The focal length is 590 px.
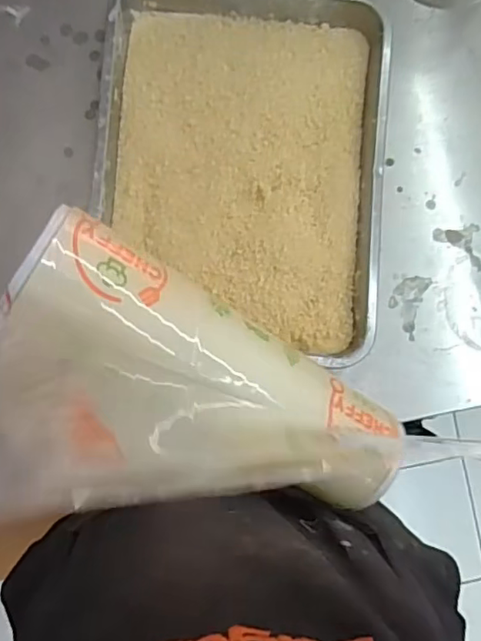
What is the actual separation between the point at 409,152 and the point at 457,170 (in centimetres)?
6.0

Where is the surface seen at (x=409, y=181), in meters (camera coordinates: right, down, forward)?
(0.186, -0.153, 0.667)

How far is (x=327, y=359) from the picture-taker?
1.934ft

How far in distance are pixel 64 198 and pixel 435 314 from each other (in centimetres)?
41.8

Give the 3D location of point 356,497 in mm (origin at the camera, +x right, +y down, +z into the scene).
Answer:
(90, 137, 456)

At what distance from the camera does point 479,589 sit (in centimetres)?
144.5

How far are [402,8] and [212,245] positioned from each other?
14.29 inches

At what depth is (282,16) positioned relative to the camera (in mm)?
652

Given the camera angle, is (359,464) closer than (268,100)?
Yes

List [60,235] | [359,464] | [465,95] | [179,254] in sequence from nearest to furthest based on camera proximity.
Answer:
[60,235], [359,464], [179,254], [465,95]

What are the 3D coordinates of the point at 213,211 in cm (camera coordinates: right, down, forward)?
(-2.8, -11.3, 61.8)

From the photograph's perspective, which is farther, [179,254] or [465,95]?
[465,95]

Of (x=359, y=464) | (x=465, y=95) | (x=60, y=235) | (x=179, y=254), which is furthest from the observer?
(x=465, y=95)

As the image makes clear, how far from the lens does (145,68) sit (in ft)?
2.068

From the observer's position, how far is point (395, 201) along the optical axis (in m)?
0.665

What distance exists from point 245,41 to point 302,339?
0.321 metres

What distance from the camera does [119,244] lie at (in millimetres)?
393

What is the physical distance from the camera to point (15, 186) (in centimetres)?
61.5

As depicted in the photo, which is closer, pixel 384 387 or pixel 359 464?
pixel 359 464

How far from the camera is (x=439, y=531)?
1.491m

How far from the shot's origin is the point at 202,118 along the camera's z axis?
62.3cm

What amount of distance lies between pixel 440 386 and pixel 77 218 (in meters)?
0.433

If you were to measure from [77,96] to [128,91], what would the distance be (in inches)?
2.35
